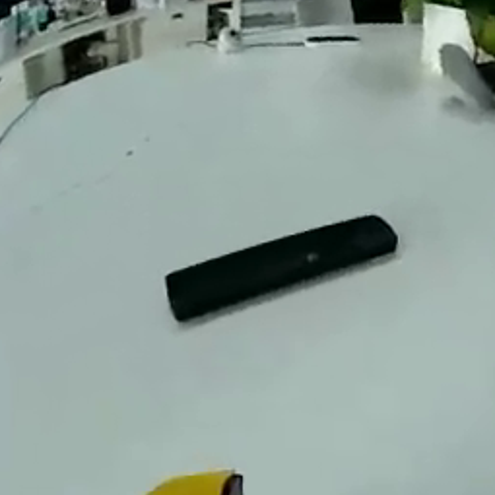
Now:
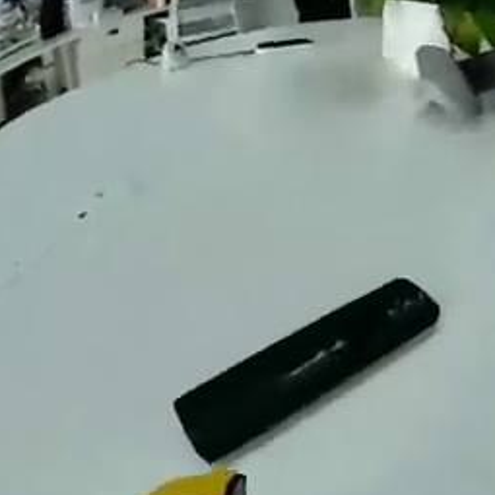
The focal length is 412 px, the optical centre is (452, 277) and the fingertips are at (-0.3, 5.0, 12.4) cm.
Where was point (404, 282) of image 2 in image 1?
[381, 222]
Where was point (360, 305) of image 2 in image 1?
[333, 230]
